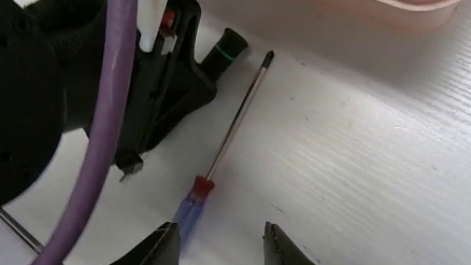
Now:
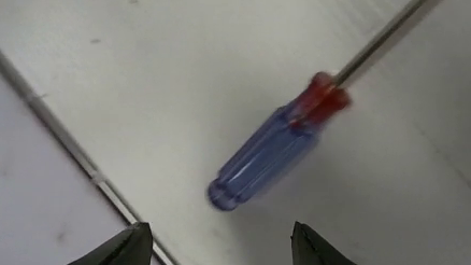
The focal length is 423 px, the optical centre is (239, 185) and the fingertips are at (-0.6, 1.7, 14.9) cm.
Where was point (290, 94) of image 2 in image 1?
[186, 191]
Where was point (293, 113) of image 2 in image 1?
[190, 197]
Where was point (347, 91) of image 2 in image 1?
[212, 180]
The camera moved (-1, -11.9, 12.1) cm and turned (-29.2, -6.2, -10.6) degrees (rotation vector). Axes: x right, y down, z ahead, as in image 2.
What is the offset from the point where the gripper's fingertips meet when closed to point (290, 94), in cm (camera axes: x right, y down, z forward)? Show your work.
Same point in image 1: (186, 191)
Lens distortion: small
Without the rotation = (186, 191) rotated by (29.2, 6.2, 10.6) degrees = (251, -49)
Parallax in y = -49 - 94 = -143 px
Pixels from centre = -49 - 185 = -234 px
Depth = (focal length * move down - pixels from centre * move ahead) / parallax = (423 * (-11.9) - (-234) * 12.1) / (-143) = (-5033.7 - (-2831.4)) / (-143) = -2202.3 / (-143) = 15.4 cm
Right of the camera = (x - centre x) * depth / focal length = (290 - 239) * 15.4 / 423 = 1.9 cm
Down from the camera = (y - centre y) * depth / focal length = (94 - 185) * 15.4 / 423 = -3.3 cm
From the fingertips = (right, down, depth) - fingertips = (1.9, -3.3, 15.4) - (-0.6, 1.7, 14.9) = (2.5, -5.0, 0.5) cm
Between the fingers? no
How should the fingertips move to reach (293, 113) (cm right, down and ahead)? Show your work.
Same point in image 1: (190, 197)
Lens distortion: small
Without the rotation = (190, 197) rotated by (29.2, 6.2, 10.6) degrees = (254, -40)
Parallax in y = -40 - 113 = -153 px
Pixels from centre = -40 - 185 = -225 px
Depth = (focal length * move down - pixels from centre * move ahead) / parallax = (423 * (-11.9) - (-225) * 12.1) / (-153) = (-5033.7 - (-2722.5)) / (-153) = -2311.2 / (-153) = 15.1 cm
Right of the camera = (x - centre x) * depth / focal length = (293 - 239) * 15.1 / 423 = 1.9 cm
Down from the camera = (y - centre y) * depth / focal length = (113 - 185) * 15.1 / 423 = -2.6 cm
From the fingertips = (right, down, depth) - fingertips = (1.9, -2.6, 15.1) - (-0.6, 1.7, 14.9) = (2.5, -4.3, 0.2) cm
Between the fingers? no
